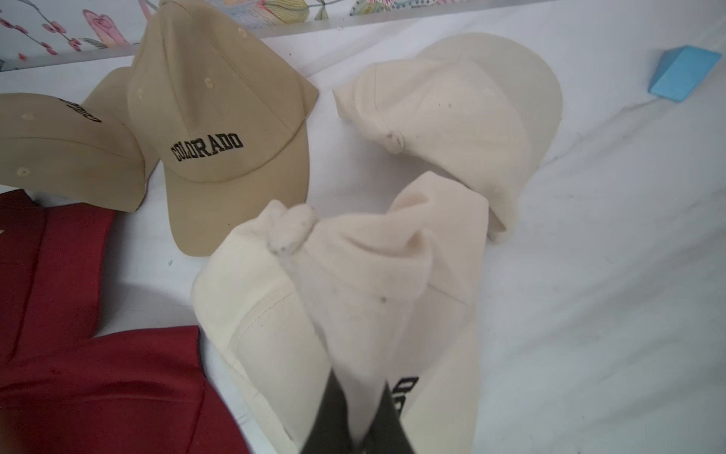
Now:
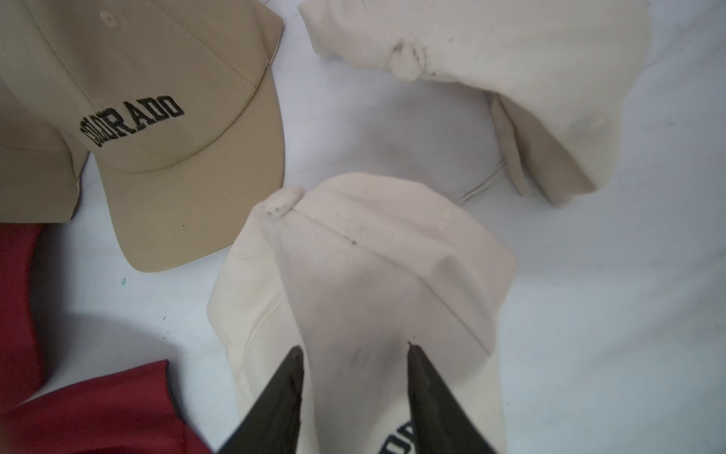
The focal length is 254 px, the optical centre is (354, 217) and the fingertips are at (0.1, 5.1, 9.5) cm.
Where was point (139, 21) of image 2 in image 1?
[227, 86]
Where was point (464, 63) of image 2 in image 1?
[425, 149]
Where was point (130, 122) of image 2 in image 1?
[209, 148]
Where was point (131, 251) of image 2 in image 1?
[181, 239]
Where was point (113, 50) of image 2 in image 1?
[206, 102]
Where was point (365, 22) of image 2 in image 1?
[373, 117]
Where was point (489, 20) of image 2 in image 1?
[438, 130]
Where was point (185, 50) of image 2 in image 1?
[251, 106]
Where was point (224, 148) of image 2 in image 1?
[265, 173]
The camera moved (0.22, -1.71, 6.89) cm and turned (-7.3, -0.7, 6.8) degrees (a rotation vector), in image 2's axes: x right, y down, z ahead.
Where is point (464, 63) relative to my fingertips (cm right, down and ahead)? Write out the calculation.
Match in image 1: (425, 149)
Lens distortion: small
Corrected for the turn = (425, 149) rotated by (7.3, 0.7, -6.8) degrees = (421, 104)
Shift in x = 421 − 464 = -43 px
Pixels from centre = 421 − 354 = 67 px
Depth = (focal length × move right − pixels from centre × move ahead) ÷ shift = (254 × 0.22 − 67 × 6.89) ÷ (-43) = (55.88 − 461.63) ÷ (-43) = -405.75 ÷ (-43) = 9.4 cm
Right of the camera ≈ 4.1 cm
Down from the camera ≈ -5.4 cm
From the fingertips = (right, down, depth) − fingertips = (4.1, -5.4, 9.4) − (0.1, 5.1, 9.5) = (4.0, -10.5, -0.1) cm
Is that point where the fingertips would close? no
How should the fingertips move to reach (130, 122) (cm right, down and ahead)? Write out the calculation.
Match in image 1: (209, 148)
Lens distortion: small
Corrected for the turn = (209, 148) rotated by (7.3, 0.7, -6.8) degrees = (198, 131)
Shift in x = 198 − 130 = 68 px
Pixels from centre = 198 − 354 = -156 px
Depth = (focal length × move right − pixels from centre × move ahead) ÷ shift = (254 × 0.22 − (-156) × 6.89) ÷ 68 = (55.88 − (-1074.84)) ÷ 68 = 1130.72 ÷ 68 = 16.6 cm
Right of the camera ≈ -14.7 cm
Down from the camera ≈ -5.8 cm
From the fingertips = (right, down, depth) − fingertips = (-14.7, -5.8, 16.6) − (0.1, 5.1, 9.5) = (-14.8, -10.9, 7.1) cm
Is that point where the fingertips would close? no
